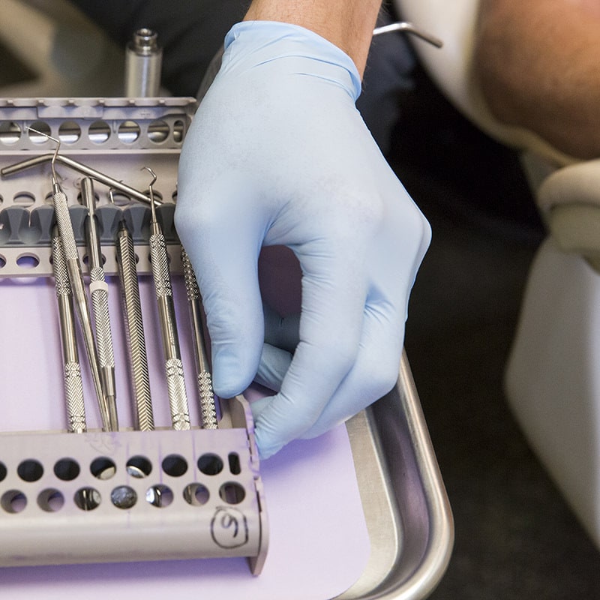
The dental instrument cassette at column 81, row 346 is how far from the camera?
Answer:
515 mm.
How far does the blue latex glove at column 301, row 205 lie from the point of view of this shot?
Answer:
512 mm.
How far does the camera sit from the dental probe at column 78, row 291?
Answer:
514 mm.
How much distance separates the camera from the point at column 319, row 403?
Answer:
492 mm.
Roughly how far is the dental instrument cassette at column 81, row 346 from the dental probe at column 78, row 291 in the actual scene?
Answer:
22 mm.
Give me the depth of the point at column 50, row 230.
Answer:
537 mm.
